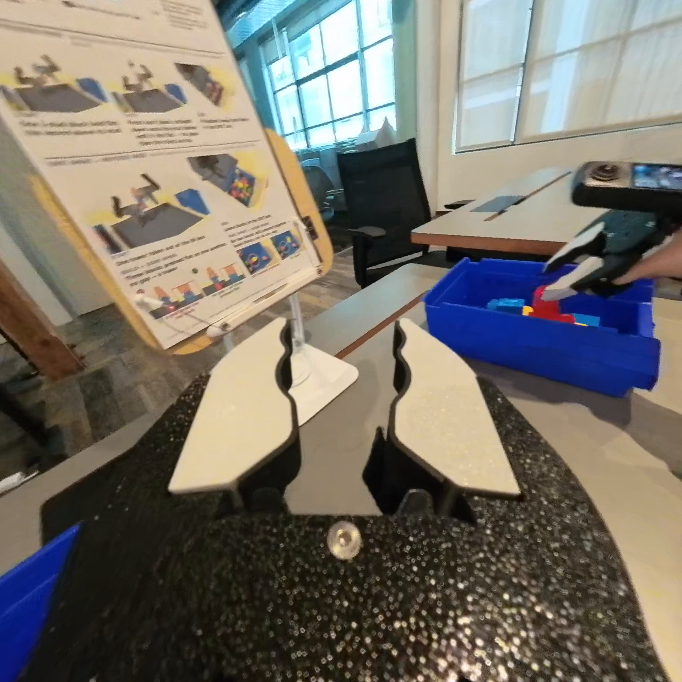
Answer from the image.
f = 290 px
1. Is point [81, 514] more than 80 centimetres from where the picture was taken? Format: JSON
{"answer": false}
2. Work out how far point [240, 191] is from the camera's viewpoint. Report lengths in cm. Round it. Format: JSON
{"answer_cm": 40}
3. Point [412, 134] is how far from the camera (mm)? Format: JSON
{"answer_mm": 3738}
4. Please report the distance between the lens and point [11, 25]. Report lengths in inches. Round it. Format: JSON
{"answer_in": 10}
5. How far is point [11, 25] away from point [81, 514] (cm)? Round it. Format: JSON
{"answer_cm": 50}
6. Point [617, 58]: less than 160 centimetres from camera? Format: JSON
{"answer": false}
